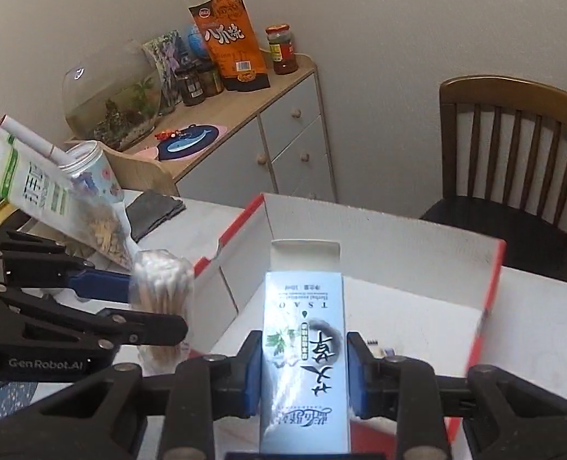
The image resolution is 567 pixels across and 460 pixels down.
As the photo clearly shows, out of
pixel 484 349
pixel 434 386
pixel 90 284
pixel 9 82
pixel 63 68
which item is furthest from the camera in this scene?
pixel 63 68

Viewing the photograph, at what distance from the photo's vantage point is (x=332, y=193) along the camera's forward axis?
4.430 ft

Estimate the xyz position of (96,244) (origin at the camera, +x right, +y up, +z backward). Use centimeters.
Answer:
(-27.2, -1.9, -55.2)

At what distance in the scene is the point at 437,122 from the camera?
1.025 meters

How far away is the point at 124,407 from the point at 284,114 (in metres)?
0.986

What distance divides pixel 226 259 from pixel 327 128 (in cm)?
88.1

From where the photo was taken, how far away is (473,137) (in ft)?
3.202

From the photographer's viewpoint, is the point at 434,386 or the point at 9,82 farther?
the point at 9,82

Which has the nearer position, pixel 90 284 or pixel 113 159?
pixel 90 284

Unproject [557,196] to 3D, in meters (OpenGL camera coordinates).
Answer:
(0.711, 0.095, -0.891)

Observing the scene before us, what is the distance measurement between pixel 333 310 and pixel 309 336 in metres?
0.012

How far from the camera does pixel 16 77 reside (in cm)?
69.2

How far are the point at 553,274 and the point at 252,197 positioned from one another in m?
0.742

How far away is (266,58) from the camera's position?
1.124 metres

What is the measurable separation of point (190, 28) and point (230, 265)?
0.905 meters

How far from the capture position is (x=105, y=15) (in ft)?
2.760

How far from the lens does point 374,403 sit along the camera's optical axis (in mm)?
95

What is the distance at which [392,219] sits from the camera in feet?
1.318

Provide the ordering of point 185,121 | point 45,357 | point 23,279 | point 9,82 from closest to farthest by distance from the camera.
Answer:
point 45,357 → point 23,279 → point 9,82 → point 185,121

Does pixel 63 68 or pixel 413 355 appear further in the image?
pixel 63 68

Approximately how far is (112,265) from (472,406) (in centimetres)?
61.6

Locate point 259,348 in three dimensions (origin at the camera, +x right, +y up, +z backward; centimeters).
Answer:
(-0.8, -3.8, -12.6)

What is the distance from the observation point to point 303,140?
3.662ft
